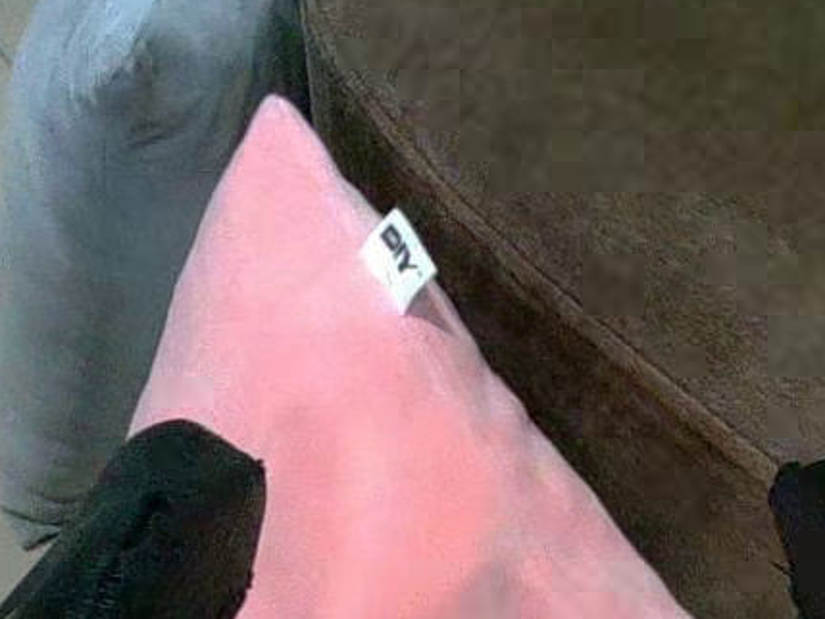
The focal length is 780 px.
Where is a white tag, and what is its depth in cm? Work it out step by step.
Pixel: (393, 252)
Edges: (375, 278), (422, 245)
Apparent span = sqrt((422 - 375)^2 + (278 - 245)^2) = 57 px
True span: about 1.5 cm
Depth = focal length * true span / apparent span = 780 * 1.5 / 57 = 20.5 cm
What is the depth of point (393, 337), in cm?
19.7
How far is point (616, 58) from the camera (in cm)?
20.0
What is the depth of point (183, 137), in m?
0.321
